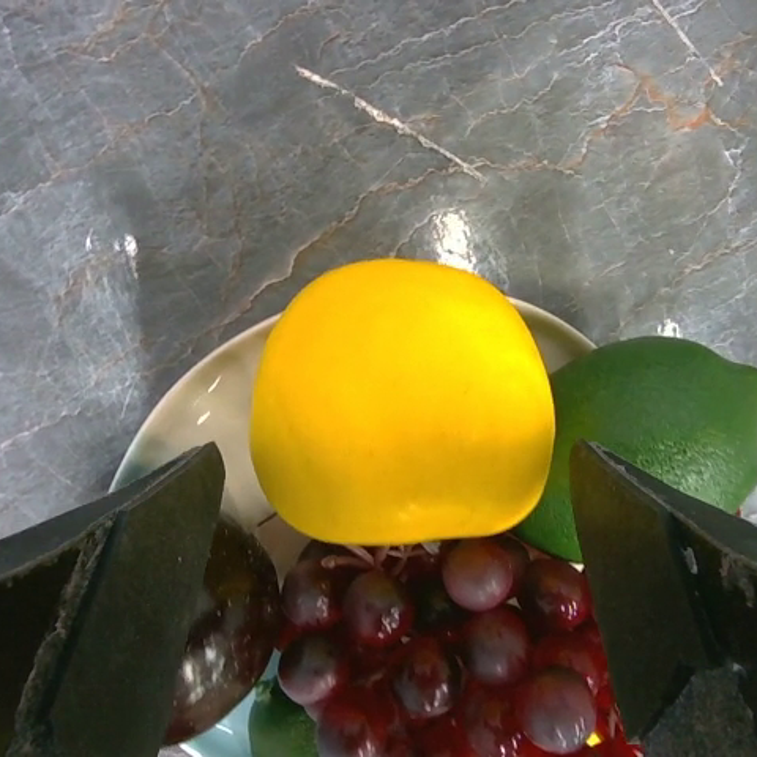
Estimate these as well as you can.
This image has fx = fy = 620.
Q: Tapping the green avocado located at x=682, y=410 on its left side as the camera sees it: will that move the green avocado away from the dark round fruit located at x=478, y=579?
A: yes
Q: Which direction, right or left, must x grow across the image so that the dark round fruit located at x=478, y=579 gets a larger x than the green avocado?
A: left
